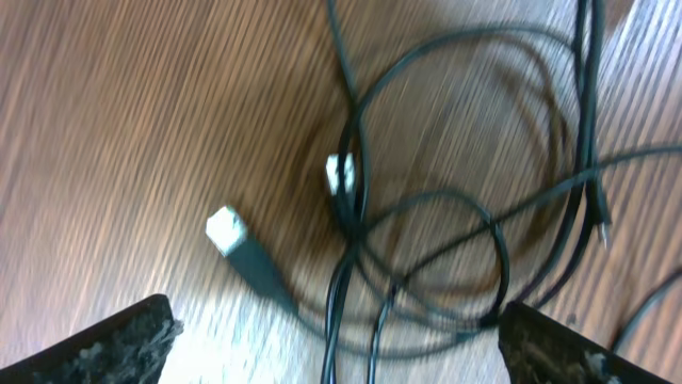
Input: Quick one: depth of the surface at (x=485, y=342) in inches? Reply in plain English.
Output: Seen from the camera, the surface at (x=485, y=342) lies at a depth of 6.1 inches.
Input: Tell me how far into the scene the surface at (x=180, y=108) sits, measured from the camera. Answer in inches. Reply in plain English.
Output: The camera is separated from the surface at (x=180, y=108) by 5.5 inches.
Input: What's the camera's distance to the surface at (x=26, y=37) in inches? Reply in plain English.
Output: The distance from the camera to the surface at (x=26, y=37) comes out to 5.3 inches.
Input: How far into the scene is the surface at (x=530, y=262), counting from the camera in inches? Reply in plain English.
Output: Relative to the camera, the surface at (x=530, y=262) sits at a depth of 6.2 inches.
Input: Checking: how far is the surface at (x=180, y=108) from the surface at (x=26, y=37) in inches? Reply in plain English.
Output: The distance separating the surface at (x=180, y=108) and the surface at (x=26, y=37) is roughly 2.5 inches.
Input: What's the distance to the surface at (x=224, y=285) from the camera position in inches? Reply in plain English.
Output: Looking through the camera, the surface at (x=224, y=285) is about 5.7 inches away.
